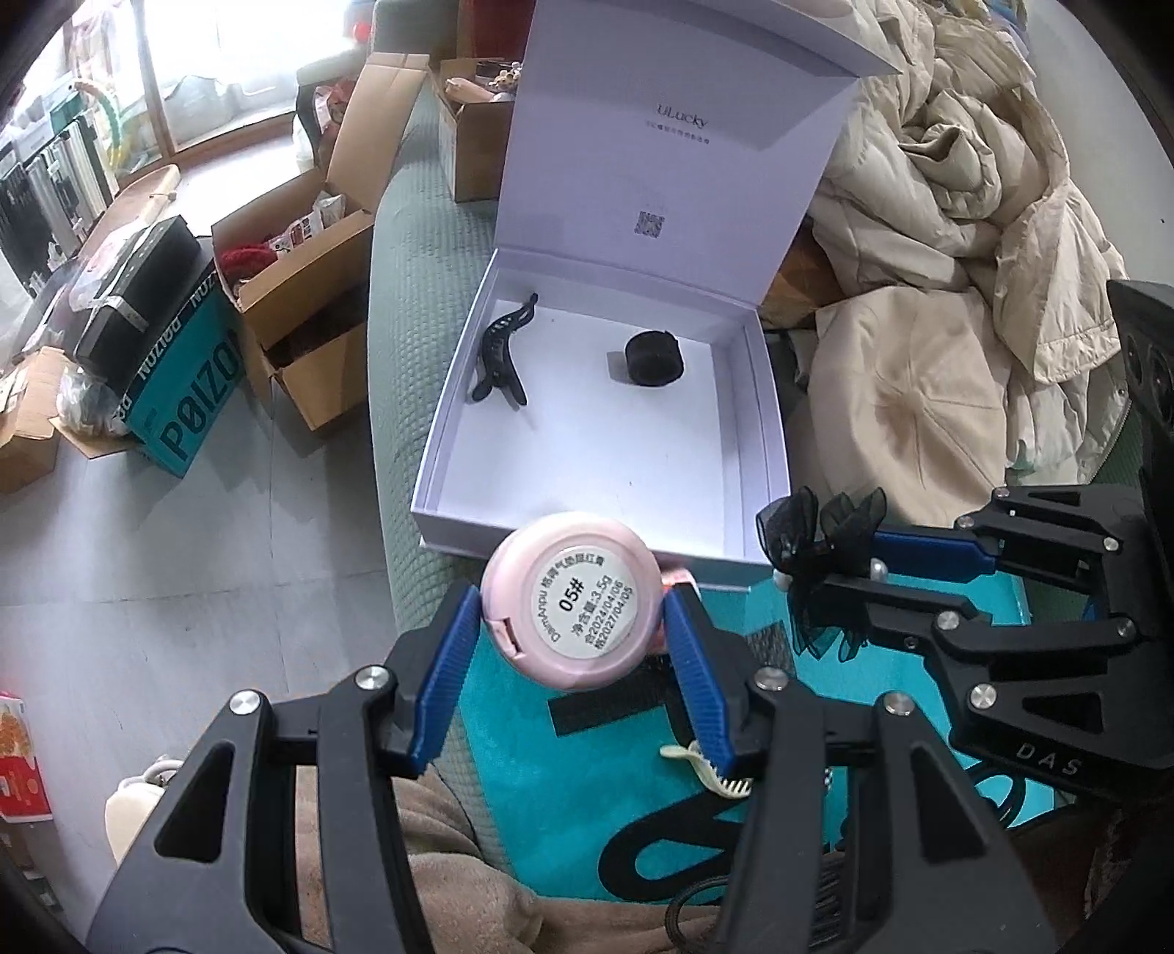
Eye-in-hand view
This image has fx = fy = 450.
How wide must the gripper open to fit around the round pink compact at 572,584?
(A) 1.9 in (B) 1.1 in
A
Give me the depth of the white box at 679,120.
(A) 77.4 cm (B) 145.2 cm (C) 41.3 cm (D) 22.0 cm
D
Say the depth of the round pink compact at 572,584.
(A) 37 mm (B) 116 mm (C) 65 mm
B
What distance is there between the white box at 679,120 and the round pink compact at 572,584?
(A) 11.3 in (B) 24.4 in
A
